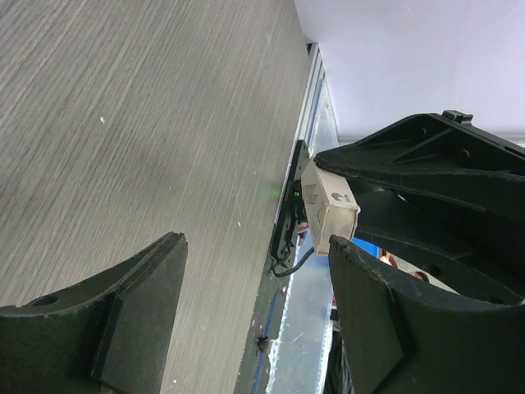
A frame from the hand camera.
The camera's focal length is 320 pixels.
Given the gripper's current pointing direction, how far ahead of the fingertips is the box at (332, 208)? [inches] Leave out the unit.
0.3
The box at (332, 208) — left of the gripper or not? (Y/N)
N.
